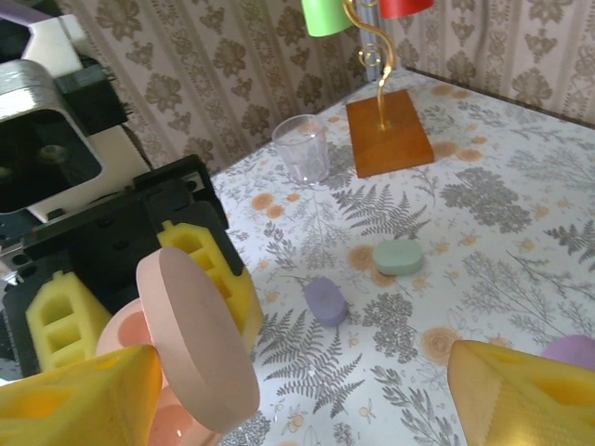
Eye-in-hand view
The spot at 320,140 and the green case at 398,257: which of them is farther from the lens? The spot at 320,140
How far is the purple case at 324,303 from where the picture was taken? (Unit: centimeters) ~41.8 cm
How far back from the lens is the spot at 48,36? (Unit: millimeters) ~130 mm
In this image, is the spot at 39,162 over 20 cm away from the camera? Nope
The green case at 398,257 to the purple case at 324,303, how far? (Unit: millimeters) ~103 mm
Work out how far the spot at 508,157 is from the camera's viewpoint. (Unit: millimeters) ~525 mm
